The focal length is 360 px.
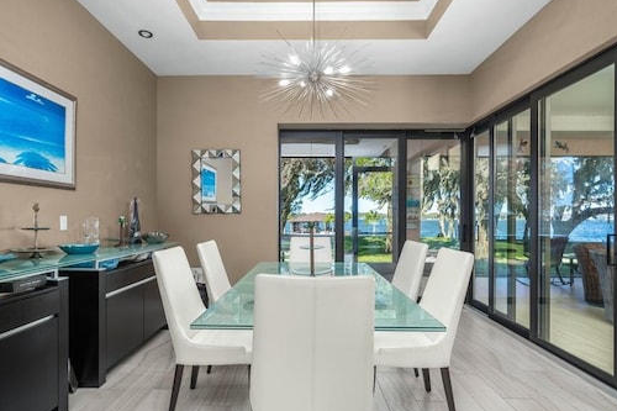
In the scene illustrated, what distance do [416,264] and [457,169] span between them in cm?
271

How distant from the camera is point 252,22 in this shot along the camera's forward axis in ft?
11.8

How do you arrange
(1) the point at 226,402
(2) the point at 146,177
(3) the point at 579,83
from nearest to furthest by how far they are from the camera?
(1) the point at 226,402 → (3) the point at 579,83 → (2) the point at 146,177

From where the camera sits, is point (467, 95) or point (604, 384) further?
point (467, 95)

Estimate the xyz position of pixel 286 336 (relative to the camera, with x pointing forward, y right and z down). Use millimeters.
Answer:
(1278, -79, 477)

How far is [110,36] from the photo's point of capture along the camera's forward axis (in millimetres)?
3475

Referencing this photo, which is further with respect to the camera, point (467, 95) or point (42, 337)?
point (467, 95)

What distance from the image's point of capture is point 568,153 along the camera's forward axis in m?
2.99

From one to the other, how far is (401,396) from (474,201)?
3.12m

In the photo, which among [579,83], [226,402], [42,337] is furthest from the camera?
[579,83]

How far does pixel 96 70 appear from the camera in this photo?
3.26 metres

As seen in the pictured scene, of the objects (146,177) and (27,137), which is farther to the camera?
(146,177)

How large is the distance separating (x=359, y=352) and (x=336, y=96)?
3763 millimetres

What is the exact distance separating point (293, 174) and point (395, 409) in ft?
11.1

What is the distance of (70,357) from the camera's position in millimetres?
2418

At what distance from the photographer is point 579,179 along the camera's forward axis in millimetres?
2854

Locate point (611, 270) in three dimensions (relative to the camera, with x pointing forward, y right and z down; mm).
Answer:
(2527, 2149, 467)

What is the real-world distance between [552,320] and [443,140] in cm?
266

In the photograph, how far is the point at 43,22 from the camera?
2597 mm

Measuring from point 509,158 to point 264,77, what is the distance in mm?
2999

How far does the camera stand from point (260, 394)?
132 cm

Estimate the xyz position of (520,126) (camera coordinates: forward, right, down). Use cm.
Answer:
(370, 218, -81)

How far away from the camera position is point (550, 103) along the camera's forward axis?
3.22 meters
